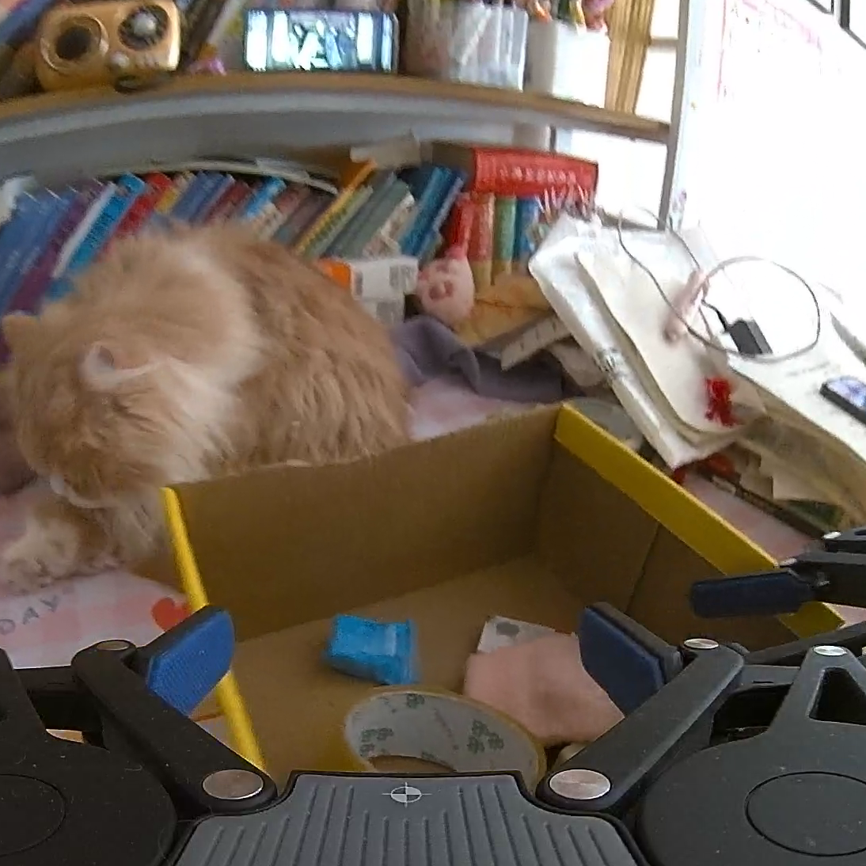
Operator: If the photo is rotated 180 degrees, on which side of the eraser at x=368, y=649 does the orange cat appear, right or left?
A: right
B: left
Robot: A: right
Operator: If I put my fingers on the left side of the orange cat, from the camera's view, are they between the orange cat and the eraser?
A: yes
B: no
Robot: B: no
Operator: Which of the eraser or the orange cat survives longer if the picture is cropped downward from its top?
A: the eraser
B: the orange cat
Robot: A: the eraser
